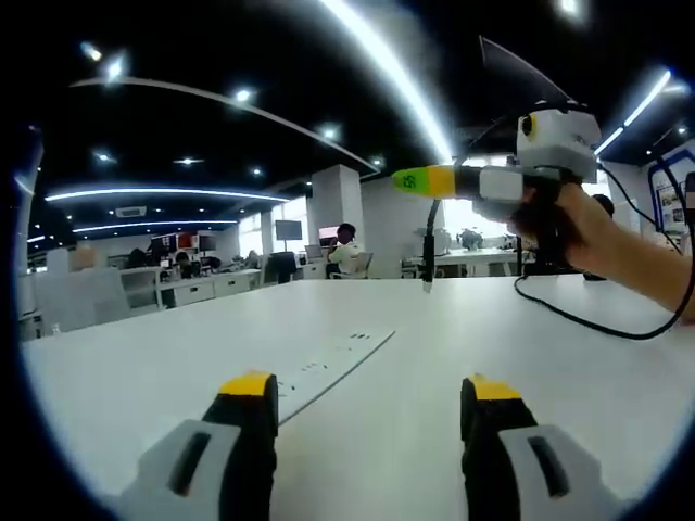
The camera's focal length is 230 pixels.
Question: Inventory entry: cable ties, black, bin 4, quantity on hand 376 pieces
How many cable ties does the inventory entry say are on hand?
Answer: The entry says there are 376 pieces on hand.

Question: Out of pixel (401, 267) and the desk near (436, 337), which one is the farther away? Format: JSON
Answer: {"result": "pixel (401, 267)"}

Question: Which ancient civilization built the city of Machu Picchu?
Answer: The Inca

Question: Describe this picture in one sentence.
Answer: A gripper's two fingers reach over a white table in an open office, while a hand on the right holds a device with a bright yellow-green tip and a person sits in the background.

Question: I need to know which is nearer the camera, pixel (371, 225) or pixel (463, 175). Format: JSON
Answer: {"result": "pixel (463, 175)"}

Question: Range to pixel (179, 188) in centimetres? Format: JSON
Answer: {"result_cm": 327}

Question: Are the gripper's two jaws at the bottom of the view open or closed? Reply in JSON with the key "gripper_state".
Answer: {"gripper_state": "open"}

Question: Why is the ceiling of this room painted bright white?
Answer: It isn't; the ceiling is black.

